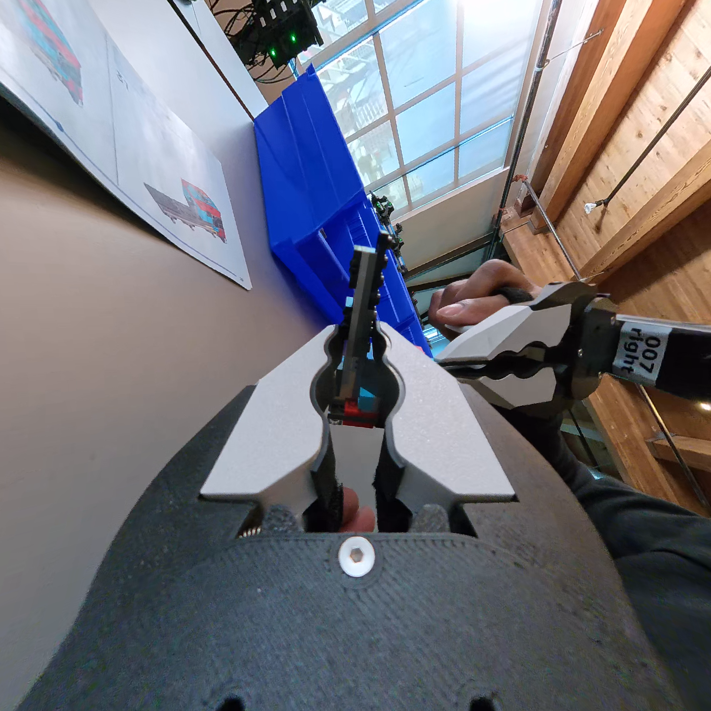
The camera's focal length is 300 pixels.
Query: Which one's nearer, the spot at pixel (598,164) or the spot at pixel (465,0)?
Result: The spot at pixel (465,0).
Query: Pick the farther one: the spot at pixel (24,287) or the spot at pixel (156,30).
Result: Farther: the spot at pixel (156,30)
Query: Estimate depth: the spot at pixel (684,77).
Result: Around 2.318 metres.
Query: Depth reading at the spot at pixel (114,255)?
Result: 0.125 metres from the camera.
